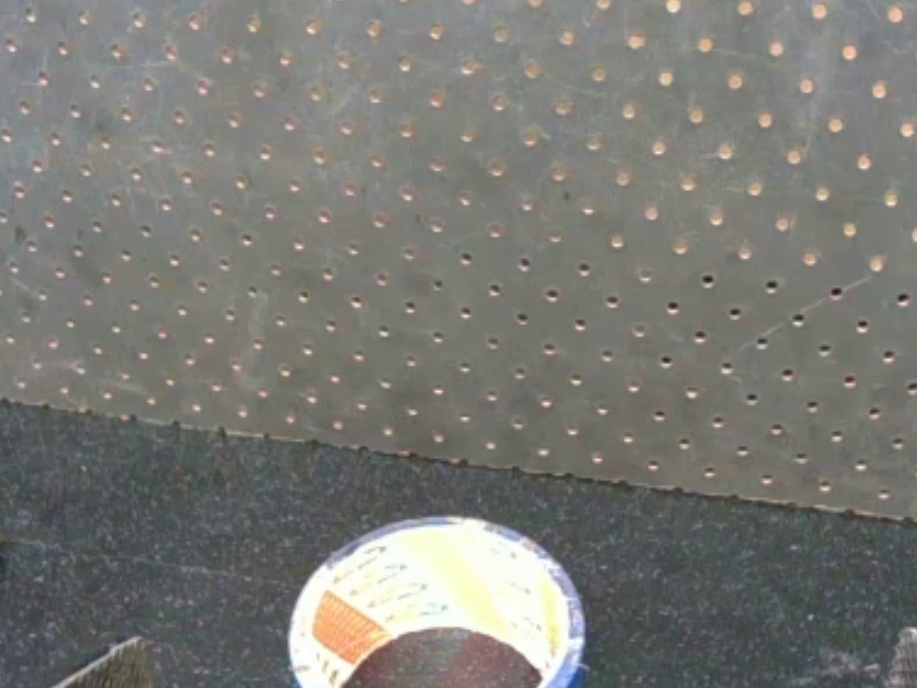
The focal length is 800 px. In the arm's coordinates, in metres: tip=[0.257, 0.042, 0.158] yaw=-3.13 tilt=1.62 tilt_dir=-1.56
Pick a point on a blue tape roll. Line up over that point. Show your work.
Blue tape roll: at (437, 679)
Going straight down, the gripper lands: below the image
Error right in the image ~ -0.035 m
Error up in the image ~ 0.112 m
Image right, in the arm's axes = (cos(yaw), sin(yaw)) = (cos(-3.13), sin(-3.13)) = (-1.000, -0.012)
Image up, in the arm's axes = (-sin(yaw), cos(yaw)) = (0.012, -1.000)
Move = error right * image right + error up * image up = -0.035 * (-1.000, -0.012) + 0.112 * (0.012, -1.000) = (0.036, -0.112) m
New position = tip + move = (0.257, 0.042) + (0.036, -0.112) = (0.293, -0.070) m
Length of the move = sqrt(0.036**2 + (-0.112)**2) = 0.118 m
Lined up already (within 0.02 m)? 0.118 >= 0.02, so no
